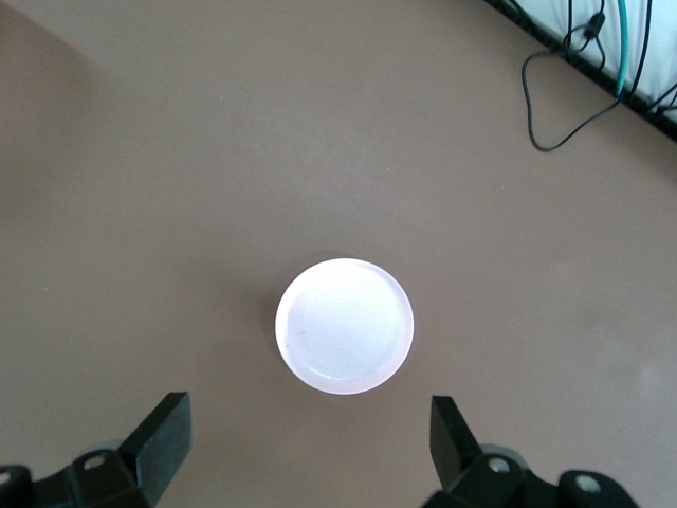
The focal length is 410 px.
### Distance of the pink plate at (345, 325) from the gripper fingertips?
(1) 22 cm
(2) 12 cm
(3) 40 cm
(3)

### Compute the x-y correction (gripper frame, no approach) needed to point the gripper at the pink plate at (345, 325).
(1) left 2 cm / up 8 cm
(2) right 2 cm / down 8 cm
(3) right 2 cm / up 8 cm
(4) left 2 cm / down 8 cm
(2)

